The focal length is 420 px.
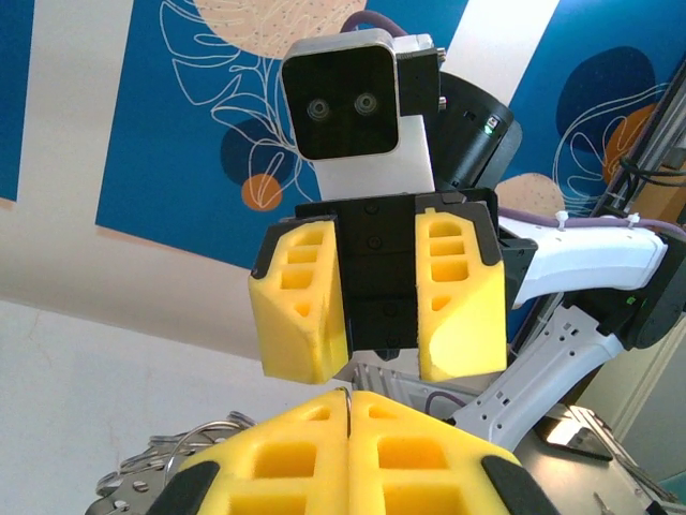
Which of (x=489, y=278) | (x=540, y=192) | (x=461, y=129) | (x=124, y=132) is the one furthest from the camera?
(x=540, y=192)

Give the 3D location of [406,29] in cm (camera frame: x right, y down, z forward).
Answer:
(8.8, -31.8, 58.6)

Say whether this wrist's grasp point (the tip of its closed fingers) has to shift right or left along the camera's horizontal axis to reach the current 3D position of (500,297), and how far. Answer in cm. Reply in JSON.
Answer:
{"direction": "right", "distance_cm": 4.2}

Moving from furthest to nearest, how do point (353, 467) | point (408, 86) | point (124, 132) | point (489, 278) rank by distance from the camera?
point (124, 132)
point (408, 86)
point (489, 278)
point (353, 467)

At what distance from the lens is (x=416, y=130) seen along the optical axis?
0.17 metres

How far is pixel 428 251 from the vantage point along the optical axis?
132 millimetres

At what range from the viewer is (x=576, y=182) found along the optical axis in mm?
706

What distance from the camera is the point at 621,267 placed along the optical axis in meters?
0.37

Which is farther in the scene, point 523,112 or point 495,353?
point 523,112

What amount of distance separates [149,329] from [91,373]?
180 mm

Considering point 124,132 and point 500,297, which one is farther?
point 124,132

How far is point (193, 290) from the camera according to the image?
2.339 feet

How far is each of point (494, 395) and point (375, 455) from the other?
0.46 metres

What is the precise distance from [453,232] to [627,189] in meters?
0.69

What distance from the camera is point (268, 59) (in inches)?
23.04

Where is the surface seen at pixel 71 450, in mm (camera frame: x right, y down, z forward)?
(-299, 212, 457)

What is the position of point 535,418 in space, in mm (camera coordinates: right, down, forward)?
(210, 177, 458)

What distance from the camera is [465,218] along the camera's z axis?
146 millimetres

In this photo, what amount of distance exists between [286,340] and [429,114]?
0.338 ft

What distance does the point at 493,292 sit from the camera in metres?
0.12

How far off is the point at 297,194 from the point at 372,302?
50.7cm

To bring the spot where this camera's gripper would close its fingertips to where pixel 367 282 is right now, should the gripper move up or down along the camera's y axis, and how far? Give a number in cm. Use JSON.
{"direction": "up", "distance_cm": 2.4}

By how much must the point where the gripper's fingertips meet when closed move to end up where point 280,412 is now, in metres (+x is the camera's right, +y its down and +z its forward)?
(-0.095, 0.195, 0.529)

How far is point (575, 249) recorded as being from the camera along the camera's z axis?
338 mm

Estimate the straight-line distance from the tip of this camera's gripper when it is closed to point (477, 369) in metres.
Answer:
0.04

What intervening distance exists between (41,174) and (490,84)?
0.68 meters

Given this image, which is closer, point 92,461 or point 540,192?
point 92,461
